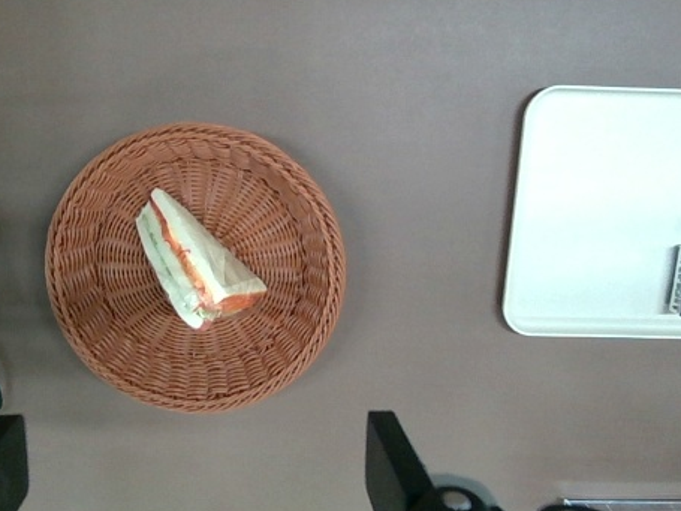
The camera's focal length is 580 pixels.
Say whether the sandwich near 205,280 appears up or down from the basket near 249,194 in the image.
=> down
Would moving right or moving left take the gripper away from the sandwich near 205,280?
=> right
